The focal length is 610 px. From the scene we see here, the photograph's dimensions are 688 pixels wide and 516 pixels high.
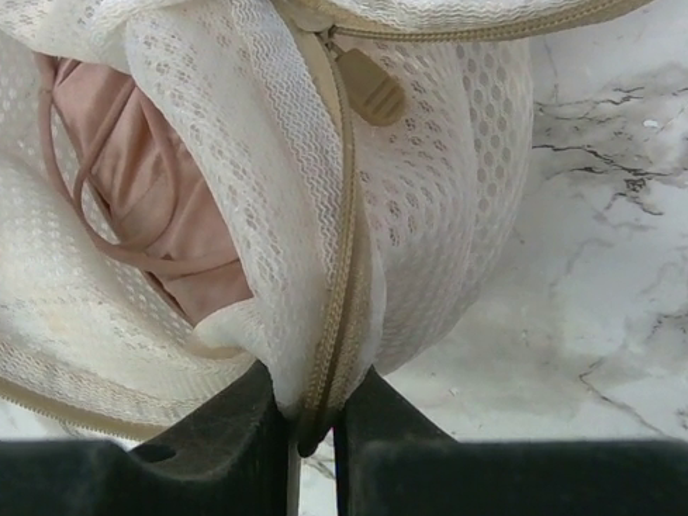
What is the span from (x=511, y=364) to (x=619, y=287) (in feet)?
0.149

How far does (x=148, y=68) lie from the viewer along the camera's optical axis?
0.362 feet

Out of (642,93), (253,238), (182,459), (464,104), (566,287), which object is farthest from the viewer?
(566,287)

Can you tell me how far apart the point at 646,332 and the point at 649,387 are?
1.9 cm

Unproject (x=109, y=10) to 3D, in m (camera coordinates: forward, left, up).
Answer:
(0.119, 0.046, 0.049)

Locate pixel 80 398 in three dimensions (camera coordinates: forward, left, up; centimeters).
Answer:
(15.2, 6.6, -3.5)

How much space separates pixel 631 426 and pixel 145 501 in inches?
7.81

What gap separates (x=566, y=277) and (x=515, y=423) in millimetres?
58

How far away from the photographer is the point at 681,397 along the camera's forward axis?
193mm

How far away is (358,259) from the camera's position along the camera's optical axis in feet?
0.369

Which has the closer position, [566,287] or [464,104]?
[464,104]

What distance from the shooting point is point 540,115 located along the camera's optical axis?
18.9 cm

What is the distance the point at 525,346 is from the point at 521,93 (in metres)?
0.090

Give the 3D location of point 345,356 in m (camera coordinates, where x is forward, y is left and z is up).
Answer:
(0.111, 0.000, -0.018)

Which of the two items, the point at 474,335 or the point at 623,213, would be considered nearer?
the point at 623,213

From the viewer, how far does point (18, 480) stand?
0.033 meters

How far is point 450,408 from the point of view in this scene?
0.749ft

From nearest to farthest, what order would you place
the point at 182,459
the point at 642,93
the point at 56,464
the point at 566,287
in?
the point at 56,464, the point at 182,459, the point at 642,93, the point at 566,287

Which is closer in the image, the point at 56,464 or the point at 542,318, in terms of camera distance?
the point at 56,464

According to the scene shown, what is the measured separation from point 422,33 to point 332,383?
0.076 meters

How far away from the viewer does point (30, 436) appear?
0.342m

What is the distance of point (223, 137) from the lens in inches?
4.22

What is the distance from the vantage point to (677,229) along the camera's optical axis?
182mm
